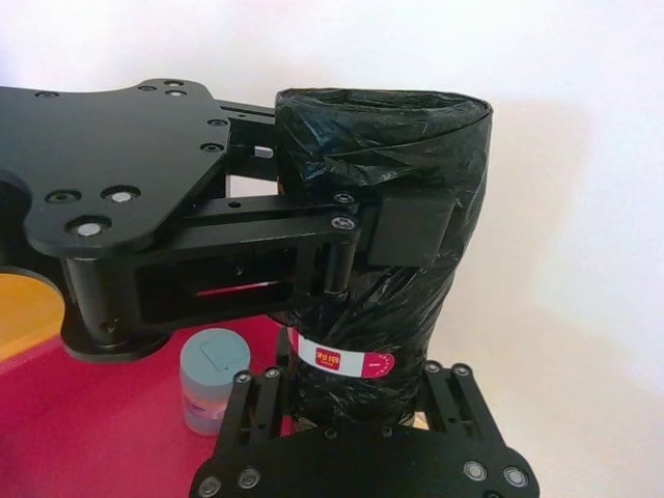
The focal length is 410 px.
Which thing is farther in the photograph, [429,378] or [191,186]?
[429,378]

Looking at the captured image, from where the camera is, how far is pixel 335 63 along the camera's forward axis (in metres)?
0.24

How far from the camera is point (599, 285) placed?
196 millimetres

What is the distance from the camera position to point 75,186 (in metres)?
0.07

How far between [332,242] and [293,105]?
3.3 centimetres

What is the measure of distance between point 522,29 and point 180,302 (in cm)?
18.5

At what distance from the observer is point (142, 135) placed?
86 millimetres

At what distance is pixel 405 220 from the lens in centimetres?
9.5

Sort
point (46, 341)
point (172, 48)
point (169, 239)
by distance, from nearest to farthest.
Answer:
1. point (169, 239)
2. point (46, 341)
3. point (172, 48)

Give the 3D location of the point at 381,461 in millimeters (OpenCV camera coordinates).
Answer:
(12, 54, 102)

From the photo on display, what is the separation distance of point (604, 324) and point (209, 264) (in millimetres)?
205

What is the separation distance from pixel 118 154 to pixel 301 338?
0.07m

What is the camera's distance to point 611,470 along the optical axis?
0.23 metres

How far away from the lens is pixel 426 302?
0.12 m

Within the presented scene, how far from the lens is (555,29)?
169 millimetres

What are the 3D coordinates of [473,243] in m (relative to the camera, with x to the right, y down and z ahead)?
(0.079, -0.003, 0.231)

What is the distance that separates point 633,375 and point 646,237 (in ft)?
0.24

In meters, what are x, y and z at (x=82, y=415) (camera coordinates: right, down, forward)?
(-0.193, 0.128, 0.311)

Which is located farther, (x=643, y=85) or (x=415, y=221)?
(x=643, y=85)

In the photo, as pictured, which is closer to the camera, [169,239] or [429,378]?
[169,239]

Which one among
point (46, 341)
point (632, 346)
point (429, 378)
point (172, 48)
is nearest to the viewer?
point (429, 378)

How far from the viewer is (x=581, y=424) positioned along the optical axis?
0.760 ft
